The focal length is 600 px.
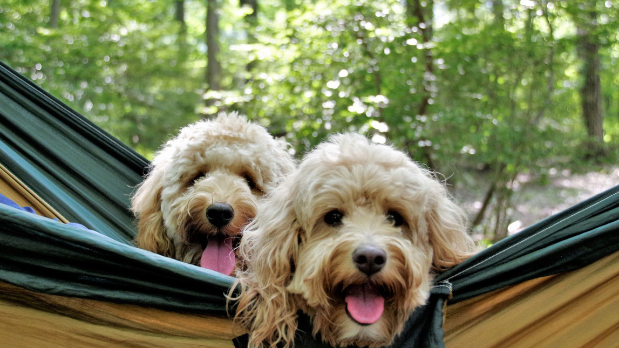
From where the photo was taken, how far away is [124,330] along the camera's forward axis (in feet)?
6.85

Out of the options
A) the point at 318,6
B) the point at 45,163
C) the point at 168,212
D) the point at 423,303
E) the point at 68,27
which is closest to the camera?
the point at 423,303

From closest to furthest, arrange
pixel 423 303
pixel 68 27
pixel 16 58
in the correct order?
pixel 423 303 → pixel 16 58 → pixel 68 27

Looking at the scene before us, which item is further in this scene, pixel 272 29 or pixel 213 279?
pixel 272 29

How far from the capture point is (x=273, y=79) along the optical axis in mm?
6161

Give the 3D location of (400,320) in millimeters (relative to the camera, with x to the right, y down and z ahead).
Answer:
(308, 497, 2037)

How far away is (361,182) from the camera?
2.13 m

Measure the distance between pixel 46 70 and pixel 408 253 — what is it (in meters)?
7.63

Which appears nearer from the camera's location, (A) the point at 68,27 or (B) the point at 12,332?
(B) the point at 12,332

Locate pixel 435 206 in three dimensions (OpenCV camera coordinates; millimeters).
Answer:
(472, 122, 2262)

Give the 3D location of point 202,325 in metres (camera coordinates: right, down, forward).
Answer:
(-0.37, 0.53, 2.08)

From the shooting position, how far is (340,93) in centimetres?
613

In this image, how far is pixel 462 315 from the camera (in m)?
2.17

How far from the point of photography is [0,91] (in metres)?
3.89

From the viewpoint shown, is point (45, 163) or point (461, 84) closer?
point (45, 163)

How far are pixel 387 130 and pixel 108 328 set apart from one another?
3985 millimetres

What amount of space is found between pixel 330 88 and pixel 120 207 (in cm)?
274

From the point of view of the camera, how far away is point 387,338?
6.71ft

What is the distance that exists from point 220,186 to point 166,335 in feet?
3.43

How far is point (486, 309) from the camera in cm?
218

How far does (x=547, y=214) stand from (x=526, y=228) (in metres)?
7.94

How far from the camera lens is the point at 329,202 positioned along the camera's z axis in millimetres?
2110

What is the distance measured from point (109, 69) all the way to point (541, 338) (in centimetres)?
962
